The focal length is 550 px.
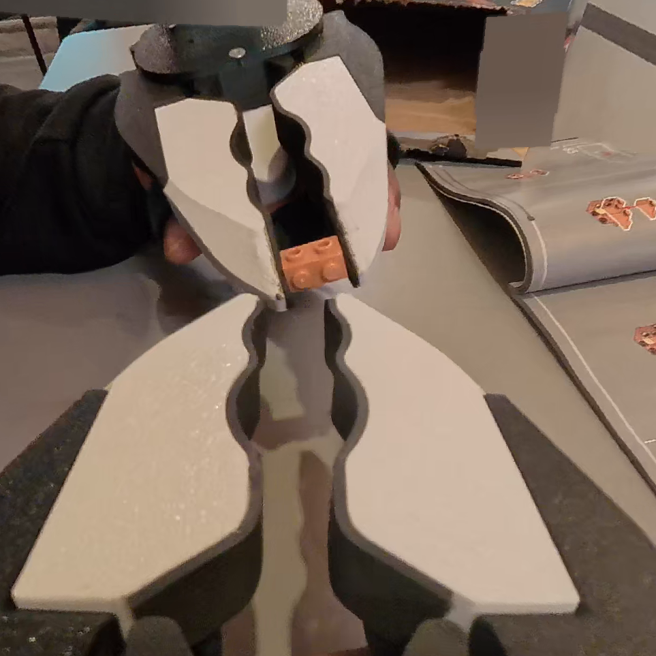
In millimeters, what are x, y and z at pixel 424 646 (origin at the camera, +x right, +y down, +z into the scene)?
(10, 34, 58)

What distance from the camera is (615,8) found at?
2.097 feet

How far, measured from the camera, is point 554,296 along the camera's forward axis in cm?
28.3

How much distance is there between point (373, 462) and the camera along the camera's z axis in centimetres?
8.1

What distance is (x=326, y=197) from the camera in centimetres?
15.1

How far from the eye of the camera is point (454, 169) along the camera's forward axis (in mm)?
383

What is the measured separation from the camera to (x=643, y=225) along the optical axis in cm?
27.4

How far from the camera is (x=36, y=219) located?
29.7 cm

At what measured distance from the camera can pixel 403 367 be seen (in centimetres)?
10.2

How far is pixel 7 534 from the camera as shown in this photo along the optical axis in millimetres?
67

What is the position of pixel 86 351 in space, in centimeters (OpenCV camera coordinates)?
(-12.3, 1.2, 27.0)
